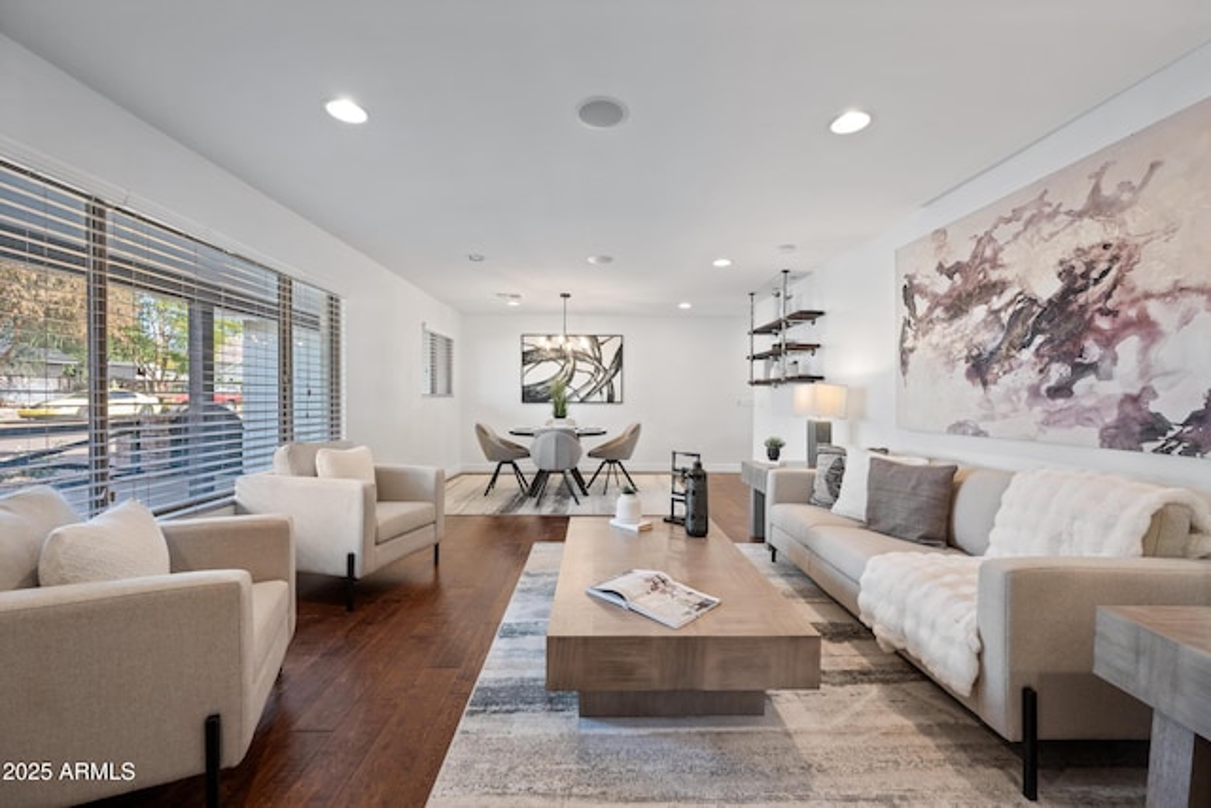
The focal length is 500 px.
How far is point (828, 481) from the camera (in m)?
3.172
